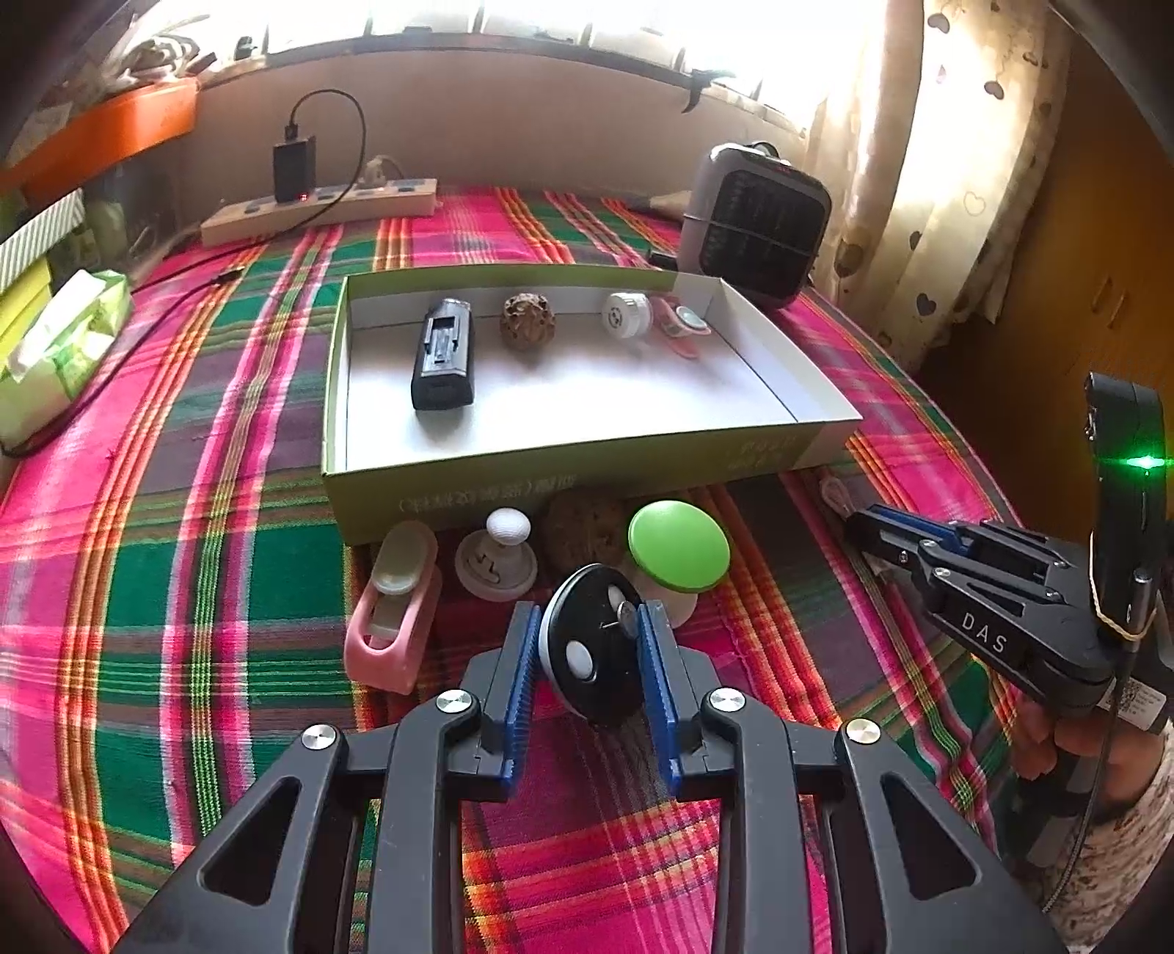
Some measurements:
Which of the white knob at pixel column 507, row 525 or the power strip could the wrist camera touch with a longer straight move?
the power strip
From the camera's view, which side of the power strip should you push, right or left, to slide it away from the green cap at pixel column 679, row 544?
right
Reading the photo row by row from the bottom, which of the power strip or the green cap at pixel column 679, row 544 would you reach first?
the green cap
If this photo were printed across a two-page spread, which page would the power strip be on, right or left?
left
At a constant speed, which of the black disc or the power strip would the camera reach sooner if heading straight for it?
the black disc
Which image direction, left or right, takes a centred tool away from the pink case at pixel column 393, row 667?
right
